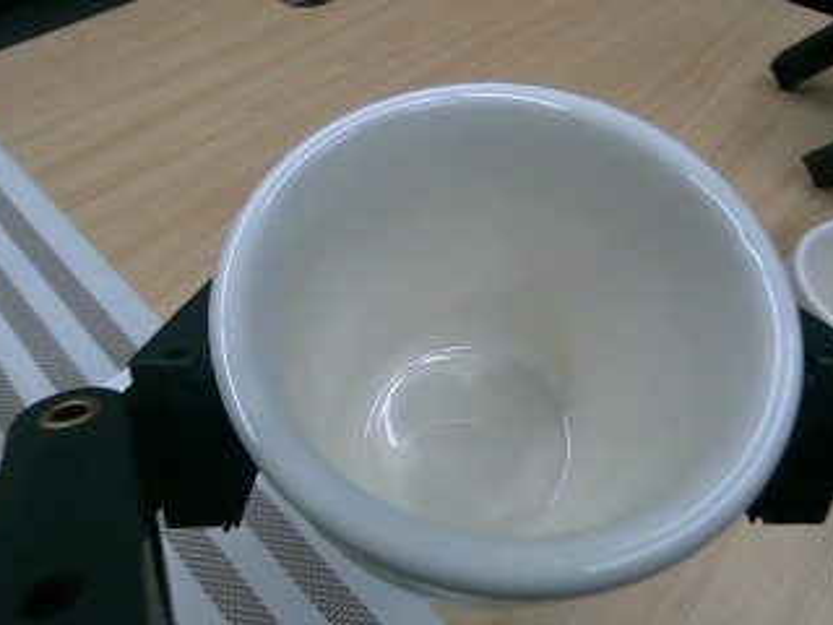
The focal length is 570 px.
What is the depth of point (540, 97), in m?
0.092
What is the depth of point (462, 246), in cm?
10.9
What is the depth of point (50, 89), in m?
0.363
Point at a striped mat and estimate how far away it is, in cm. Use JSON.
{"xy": [6, 246], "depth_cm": 28.1}
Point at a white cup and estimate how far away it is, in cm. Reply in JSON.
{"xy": [501, 339], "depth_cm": 12.7}
